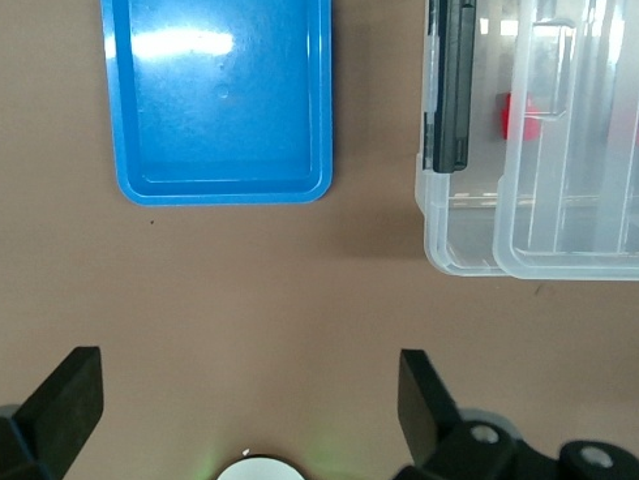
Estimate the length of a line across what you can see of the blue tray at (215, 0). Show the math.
True size: about 25.9 cm
Edges: (108, 62), (329, 55)
Apparent size = sqrt((329 - 108)^2 + (62 - 55)^2) = 221 px
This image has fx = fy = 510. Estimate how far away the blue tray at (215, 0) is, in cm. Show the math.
Depth = focal length * true size / apparent size = 510 * 25.9 / 221 = 59.8 cm
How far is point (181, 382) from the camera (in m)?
0.707
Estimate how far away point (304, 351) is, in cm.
69.3
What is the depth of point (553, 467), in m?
0.100
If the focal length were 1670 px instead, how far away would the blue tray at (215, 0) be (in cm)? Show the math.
Depth = focal length * true size / apparent size = 1670 * 25.9 / 221 = 195.7 cm
